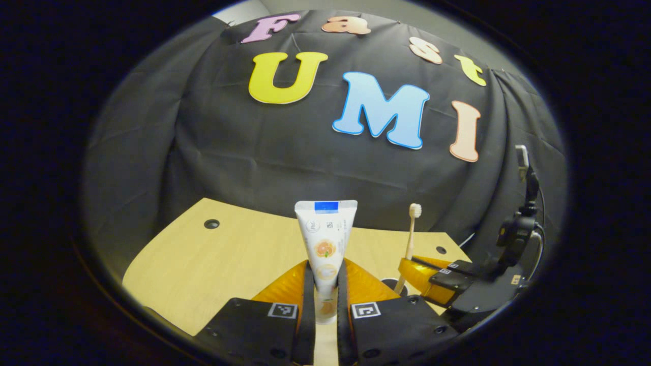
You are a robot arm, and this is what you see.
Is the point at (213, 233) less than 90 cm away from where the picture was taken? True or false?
True
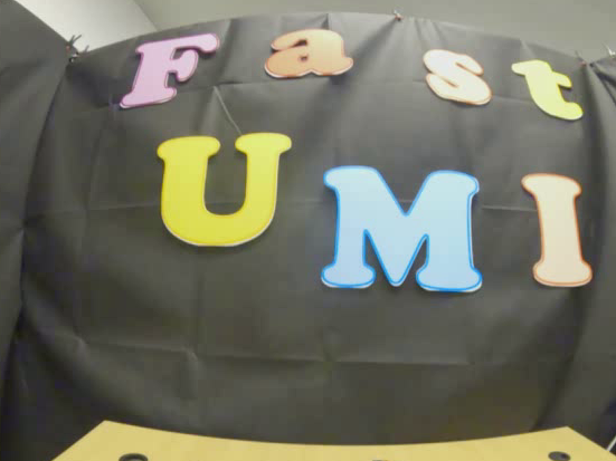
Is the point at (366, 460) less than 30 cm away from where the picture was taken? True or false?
False
